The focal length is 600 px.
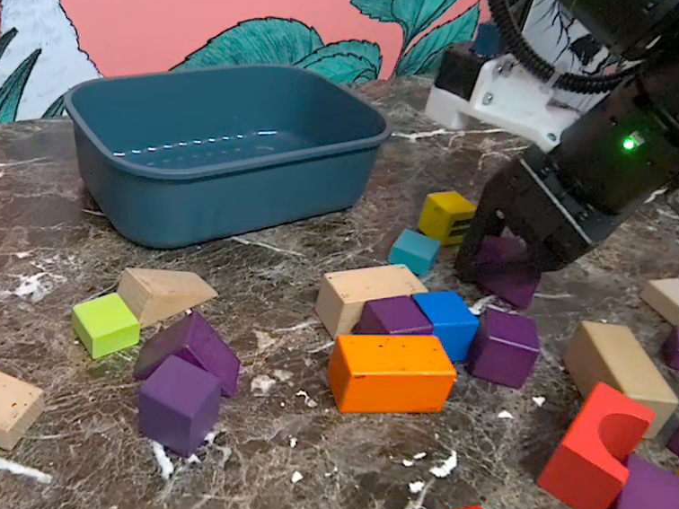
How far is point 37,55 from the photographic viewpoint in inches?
21.48

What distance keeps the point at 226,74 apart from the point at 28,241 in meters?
0.249

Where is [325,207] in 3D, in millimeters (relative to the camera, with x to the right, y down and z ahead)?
(-16, -33, 483)

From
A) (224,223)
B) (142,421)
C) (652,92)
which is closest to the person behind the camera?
(142,421)

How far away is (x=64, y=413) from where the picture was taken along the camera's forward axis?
0.281 metres

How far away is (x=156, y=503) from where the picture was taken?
0.257 metres

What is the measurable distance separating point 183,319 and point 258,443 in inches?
3.06

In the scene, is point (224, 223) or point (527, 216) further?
point (224, 223)

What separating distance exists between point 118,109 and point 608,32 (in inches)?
14.10

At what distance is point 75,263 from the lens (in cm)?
37.7

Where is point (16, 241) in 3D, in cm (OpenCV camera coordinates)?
(-22.3, -0.9, 38.1)

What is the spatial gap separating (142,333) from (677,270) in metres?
0.422

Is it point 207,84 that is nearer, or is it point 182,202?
point 182,202

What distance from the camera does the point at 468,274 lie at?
450 millimetres

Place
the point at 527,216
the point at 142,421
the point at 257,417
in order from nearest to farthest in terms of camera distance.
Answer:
the point at 142,421
the point at 257,417
the point at 527,216

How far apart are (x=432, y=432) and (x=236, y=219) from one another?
0.628 feet

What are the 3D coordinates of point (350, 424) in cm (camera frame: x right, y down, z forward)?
(0.3, 8.5, 32.6)

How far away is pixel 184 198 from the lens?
394mm

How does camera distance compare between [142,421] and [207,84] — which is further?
[207,84]

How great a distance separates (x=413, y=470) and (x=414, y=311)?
92mm

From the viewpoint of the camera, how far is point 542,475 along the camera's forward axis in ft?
1.050

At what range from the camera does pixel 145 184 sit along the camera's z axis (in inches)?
14.92

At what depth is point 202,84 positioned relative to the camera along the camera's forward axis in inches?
21.46
